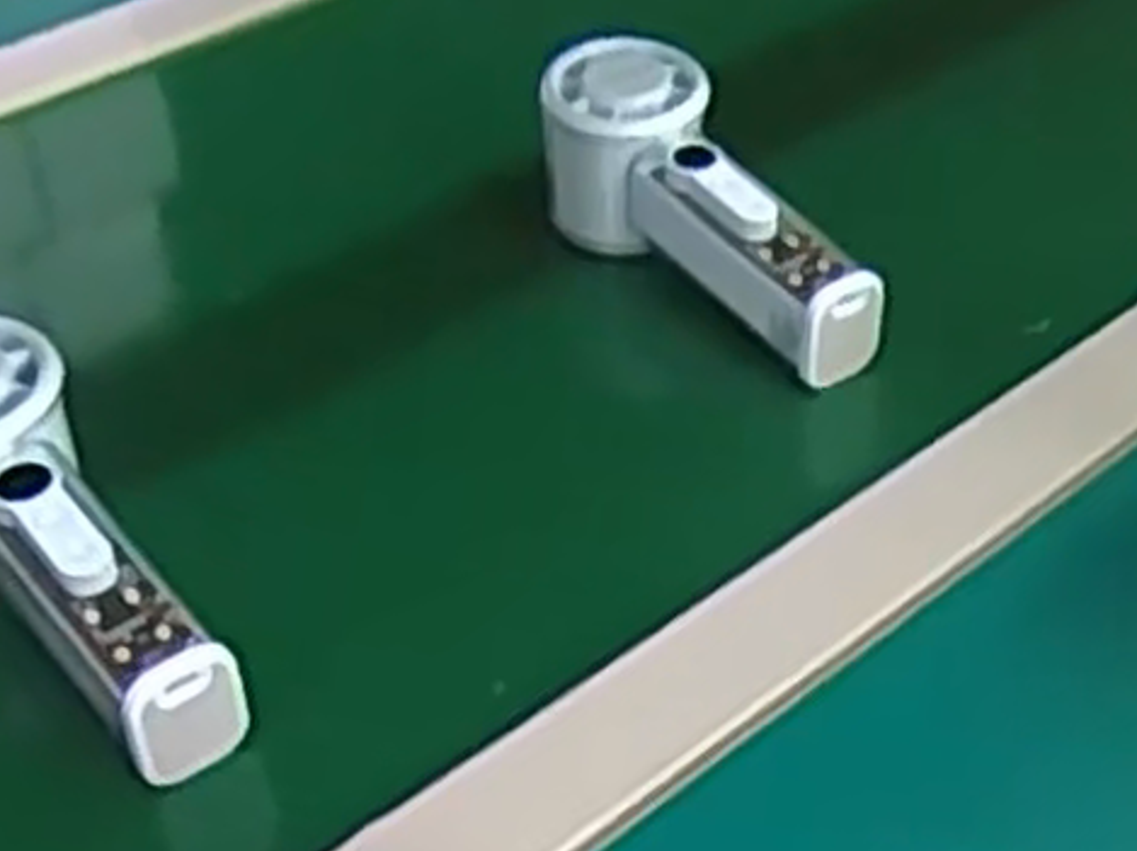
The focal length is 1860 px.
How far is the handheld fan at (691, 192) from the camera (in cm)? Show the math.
Edge pixels: (556, 55), (835, 386)
Physical span ≈ 14.6 cm
Span in pixels = √((835 - 556)² + (386 - 55)²) = 433 px
Distance from the camera = focal length × physical span / span in pixels = 1860 × 14.6 / 433 = 62.7 cm
